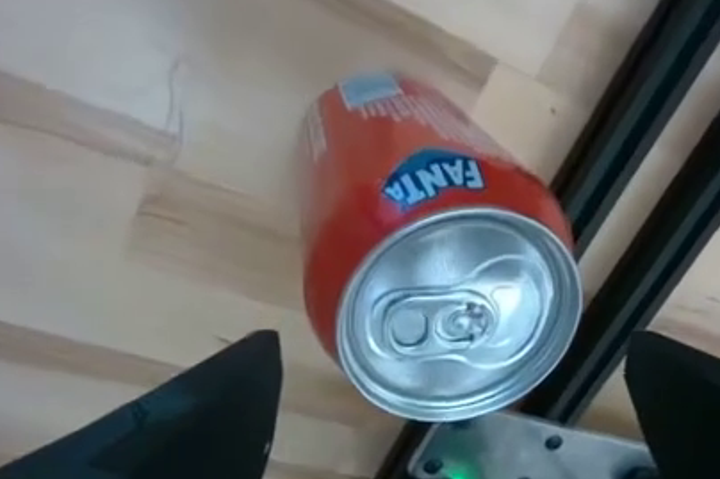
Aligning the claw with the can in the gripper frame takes 0.2 inches left and 0.4 inches up.
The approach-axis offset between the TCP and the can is 0.8 inches.
